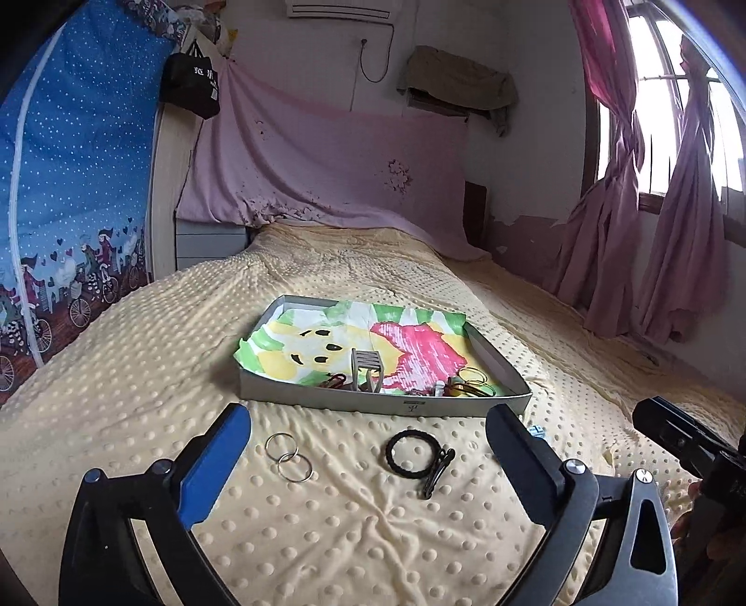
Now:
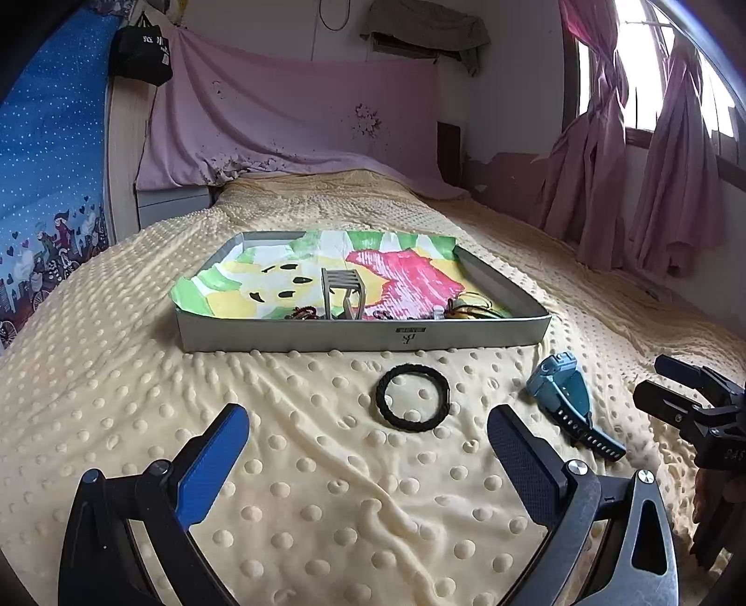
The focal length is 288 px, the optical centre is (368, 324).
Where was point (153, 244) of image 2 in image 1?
[200, 287]
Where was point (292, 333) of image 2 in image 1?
[327, 397]
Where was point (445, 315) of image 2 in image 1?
[445, 389]
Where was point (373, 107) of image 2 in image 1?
[405, 164]
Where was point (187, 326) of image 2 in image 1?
[246, 381]
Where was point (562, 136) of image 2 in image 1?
[580, 202]
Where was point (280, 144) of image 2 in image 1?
[316, 194]
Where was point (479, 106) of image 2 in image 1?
[505, 167]
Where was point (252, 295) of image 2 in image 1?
[293, 357]
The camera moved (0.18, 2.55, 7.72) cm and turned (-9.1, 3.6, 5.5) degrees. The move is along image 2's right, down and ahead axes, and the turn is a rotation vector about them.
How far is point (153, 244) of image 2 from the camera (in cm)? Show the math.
Match in image 1: (200, 287)
Lens distortion: too large to triangulate
Depth by eye ≈ 37.8 cm
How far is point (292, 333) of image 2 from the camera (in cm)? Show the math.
Match in image 1: (327, 397)
Lens distortion: small
Without the rotation = (327, 397) rotated by (9.1, -3.6, -5.5) degrees = (315, 355)
Disparity in x = 315 - 292 = 23 px
Pixels from centre = 315 - 368 = -53 px
Depth = (focal length * move right - pixels from centre * move ahead) / disparity = (288 * 0.18 - (-53) * 7.72) / 23 = (51.84 - (-409.16)) / 23 = 461 / 23 = 20.0 cm
